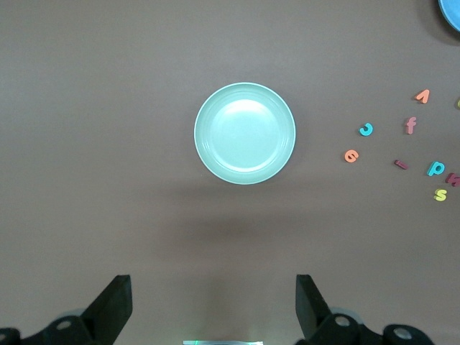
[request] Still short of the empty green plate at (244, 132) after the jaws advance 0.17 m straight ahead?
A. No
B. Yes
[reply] B
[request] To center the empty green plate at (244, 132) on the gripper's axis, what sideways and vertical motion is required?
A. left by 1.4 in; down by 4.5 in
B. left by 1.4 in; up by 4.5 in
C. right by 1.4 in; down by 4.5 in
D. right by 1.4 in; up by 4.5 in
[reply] D
